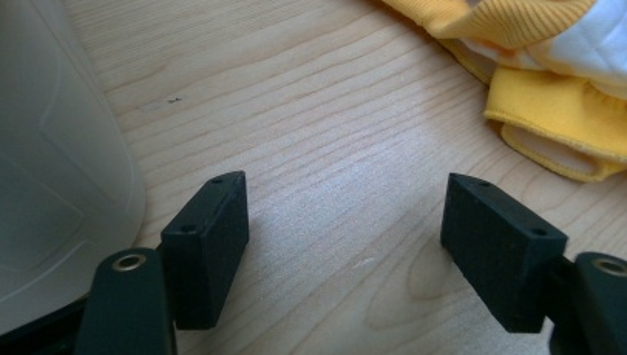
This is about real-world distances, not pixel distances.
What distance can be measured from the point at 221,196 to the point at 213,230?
0.011m

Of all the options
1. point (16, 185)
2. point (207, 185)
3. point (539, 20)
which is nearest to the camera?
point (16, 185)

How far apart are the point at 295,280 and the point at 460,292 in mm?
50

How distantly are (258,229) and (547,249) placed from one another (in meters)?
0.078

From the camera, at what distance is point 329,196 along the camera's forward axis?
0.115 meters

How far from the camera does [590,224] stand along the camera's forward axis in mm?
112

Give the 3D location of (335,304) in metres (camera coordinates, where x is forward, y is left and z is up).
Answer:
(0.099, -0.007, -0.038)

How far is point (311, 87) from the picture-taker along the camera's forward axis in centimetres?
14.0

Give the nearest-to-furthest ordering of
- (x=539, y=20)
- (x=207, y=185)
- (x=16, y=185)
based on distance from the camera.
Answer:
(x=16, y=185), (x=207, y=185), (x=539, y=20)

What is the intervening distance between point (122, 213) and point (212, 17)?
0.109m

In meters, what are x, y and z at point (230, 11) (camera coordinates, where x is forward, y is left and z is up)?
(0.164, 0.041, 0.082)

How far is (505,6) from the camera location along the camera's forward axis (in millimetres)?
111

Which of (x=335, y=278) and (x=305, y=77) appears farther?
(x=305, y=77)

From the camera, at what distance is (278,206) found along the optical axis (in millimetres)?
113

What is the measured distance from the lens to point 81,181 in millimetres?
79

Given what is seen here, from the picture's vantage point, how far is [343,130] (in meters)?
0.129

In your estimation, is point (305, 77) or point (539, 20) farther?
point (305, 77)

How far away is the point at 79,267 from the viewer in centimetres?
9.0

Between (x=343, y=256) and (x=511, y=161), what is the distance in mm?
73

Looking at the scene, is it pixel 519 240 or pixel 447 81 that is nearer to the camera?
pixel 519 240

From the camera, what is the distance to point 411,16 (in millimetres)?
151

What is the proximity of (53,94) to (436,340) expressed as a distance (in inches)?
4.38

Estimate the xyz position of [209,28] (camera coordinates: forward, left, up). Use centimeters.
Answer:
(15.8, 4.9, 7.0)
